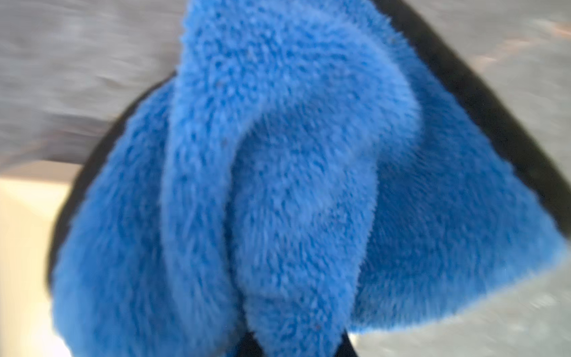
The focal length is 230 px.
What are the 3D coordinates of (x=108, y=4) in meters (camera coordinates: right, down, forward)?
(-0.067, -0.061, 0.084)

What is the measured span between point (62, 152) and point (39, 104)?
0.060 ft

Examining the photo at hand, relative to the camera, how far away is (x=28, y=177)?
9.4 cm

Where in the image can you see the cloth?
(282, 177)

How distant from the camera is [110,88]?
91mm

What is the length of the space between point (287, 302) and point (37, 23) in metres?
0.12

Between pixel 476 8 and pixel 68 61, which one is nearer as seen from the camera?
pixel 68 61

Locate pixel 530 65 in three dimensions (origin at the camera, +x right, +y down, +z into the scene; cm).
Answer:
(13.8, -5.9, 12.2)

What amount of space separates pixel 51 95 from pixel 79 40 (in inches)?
0.90

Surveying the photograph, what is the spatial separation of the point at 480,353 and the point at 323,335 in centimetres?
19.1

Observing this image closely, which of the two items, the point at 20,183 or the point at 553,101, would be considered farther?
the point at 553,101

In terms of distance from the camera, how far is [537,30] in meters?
0.12

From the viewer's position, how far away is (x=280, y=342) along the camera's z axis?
0.197 feet

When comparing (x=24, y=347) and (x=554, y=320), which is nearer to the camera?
(x=24, y=347)

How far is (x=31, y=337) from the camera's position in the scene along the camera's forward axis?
0.11 meters

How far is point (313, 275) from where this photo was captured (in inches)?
2.51

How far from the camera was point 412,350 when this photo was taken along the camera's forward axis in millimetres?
156

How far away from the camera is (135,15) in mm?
87
